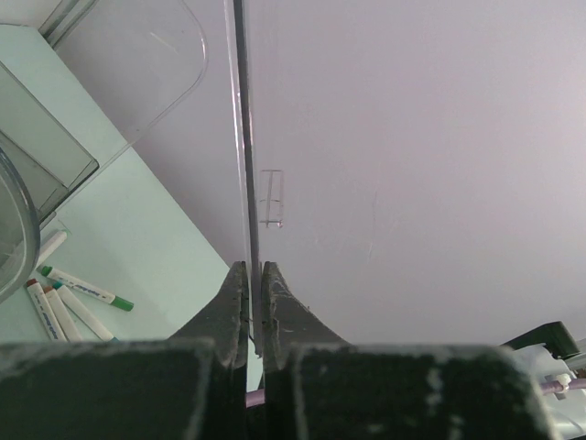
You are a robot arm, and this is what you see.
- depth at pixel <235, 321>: 88 millimetres
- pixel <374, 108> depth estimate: 657 millimetres
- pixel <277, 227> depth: 770 millimetres
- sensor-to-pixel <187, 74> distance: 678 millimetres
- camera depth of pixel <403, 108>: 651 millimetres
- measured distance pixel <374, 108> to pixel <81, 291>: 514 millimetres
